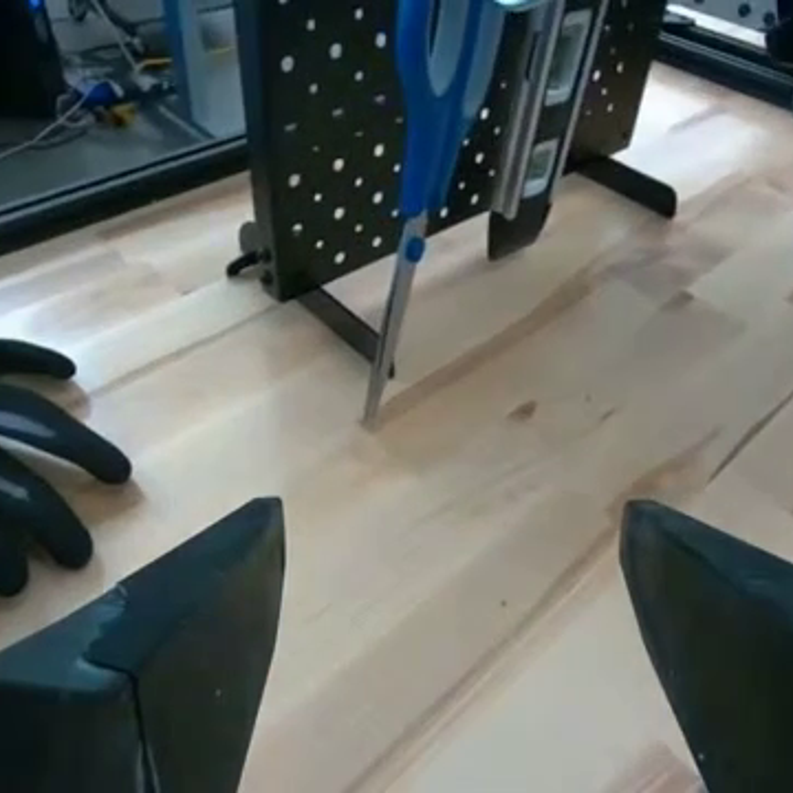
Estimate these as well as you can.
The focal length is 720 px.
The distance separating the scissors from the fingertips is 0.190 m.
